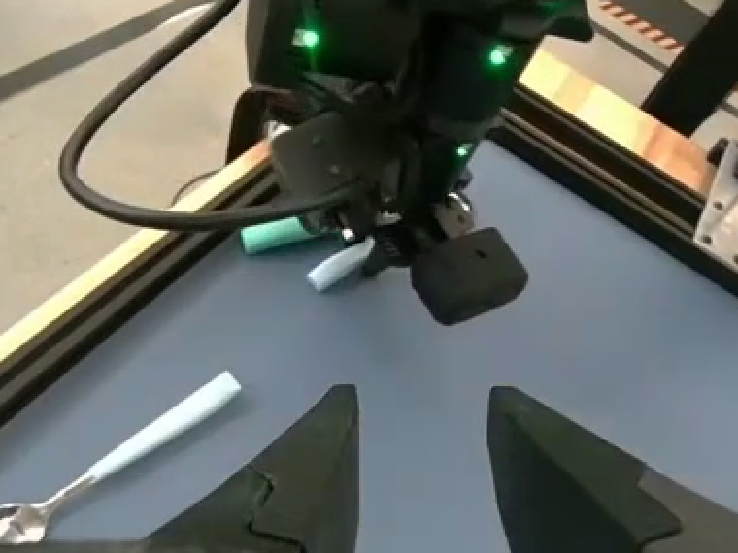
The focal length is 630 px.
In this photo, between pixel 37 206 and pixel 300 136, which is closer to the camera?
pixel 300 136

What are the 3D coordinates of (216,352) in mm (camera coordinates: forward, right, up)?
(374, -91, -45)

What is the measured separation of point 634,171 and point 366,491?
1.293 feet

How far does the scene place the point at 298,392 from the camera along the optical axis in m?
0.372

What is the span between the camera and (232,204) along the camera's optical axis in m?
0.428

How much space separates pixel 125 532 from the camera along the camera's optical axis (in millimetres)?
303

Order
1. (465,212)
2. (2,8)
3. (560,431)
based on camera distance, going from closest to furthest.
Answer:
(560,431)
(465,212)
(2,8)

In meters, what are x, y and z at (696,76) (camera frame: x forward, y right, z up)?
(0.817, 0.423, 0.258)

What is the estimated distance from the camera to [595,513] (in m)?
0.065

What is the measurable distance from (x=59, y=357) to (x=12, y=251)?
114.5 cm

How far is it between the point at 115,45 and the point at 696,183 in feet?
5.475

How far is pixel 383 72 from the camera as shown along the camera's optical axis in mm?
272

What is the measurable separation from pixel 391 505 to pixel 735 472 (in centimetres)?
24.7

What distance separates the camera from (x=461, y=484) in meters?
0.363

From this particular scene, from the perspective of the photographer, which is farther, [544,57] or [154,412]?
[544,57]

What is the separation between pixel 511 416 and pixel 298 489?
0.037 m

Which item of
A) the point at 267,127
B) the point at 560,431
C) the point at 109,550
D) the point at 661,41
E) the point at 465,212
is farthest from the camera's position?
the point at 661,41

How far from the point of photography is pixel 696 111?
0.828 metres

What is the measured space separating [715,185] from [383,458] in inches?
16.82

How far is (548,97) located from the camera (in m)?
0.616

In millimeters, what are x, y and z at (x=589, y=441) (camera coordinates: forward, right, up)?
(81, 29, -22)

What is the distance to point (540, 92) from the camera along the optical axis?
614mm
